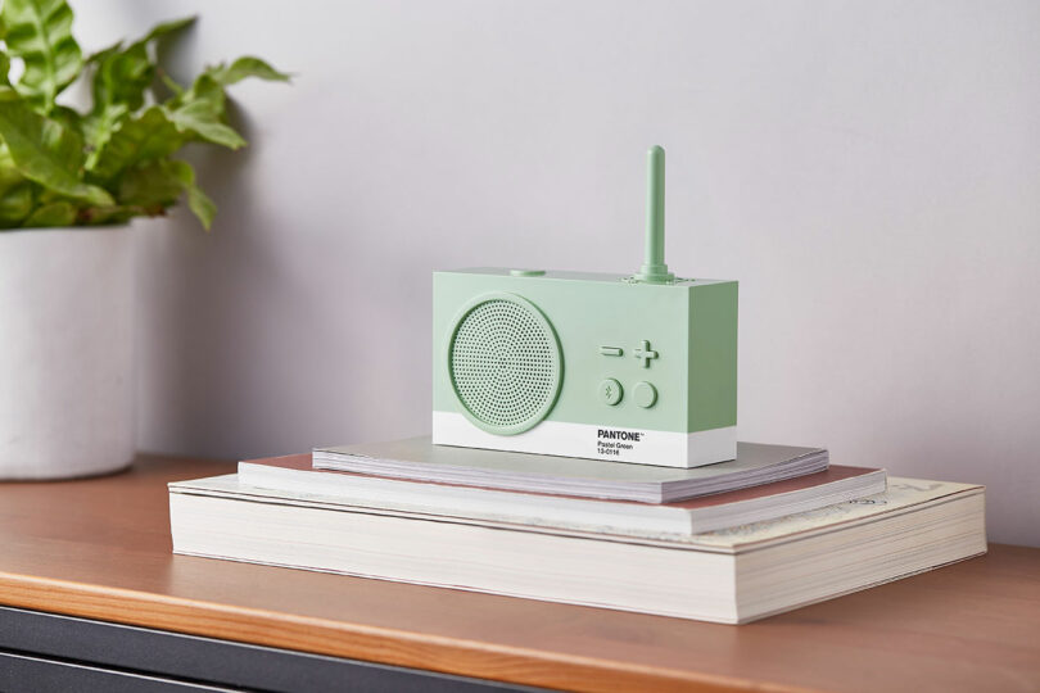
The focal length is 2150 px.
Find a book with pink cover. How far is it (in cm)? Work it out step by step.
Location: (556, 506)
Opposite edges: (243, 490), (880, 490)
Apparent span = 880 - 243 = 637 px
True span ≈ 28.4 cm
Depth = focal length · true span / apparent span = 2150 · 28.4 / 637 = 95.9 cm
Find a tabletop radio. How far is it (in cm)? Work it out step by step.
Location: (589, 359)
Opposite edges: (433, 359), (736, 359)
Apparent span = 736 - 433 = 303 px
True span ≈ 14.0 cm
Depth = focal length · true span / apparent span = 2150 · 14.0 / 303 = 99.3 cm
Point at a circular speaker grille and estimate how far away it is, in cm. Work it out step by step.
Location: (505, 363)
Opposite edges: (496, 294), (514, 433)
Apparent span = √((514 - 496)² + (433 - 294)²) = 140 px
True span ≈ 6.6 cm
Depth = focal length · true span / apparent span = 2150 · 6.6 / 140 = 101.4 cm
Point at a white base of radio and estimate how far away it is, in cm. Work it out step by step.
Location: (595, 443)
Opposite edges: (433, 433), (736, 451)
Apparent span = √((736 - 433)² + (451 - 433)²) = 304 px
True span ≈ 14.0 cm
Depth = focal length · true span / apparent span = 2150 · 14.0 / 304 = 99.0 cm
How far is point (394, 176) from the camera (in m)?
1.28
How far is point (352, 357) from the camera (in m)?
1.30
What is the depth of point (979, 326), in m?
1.08
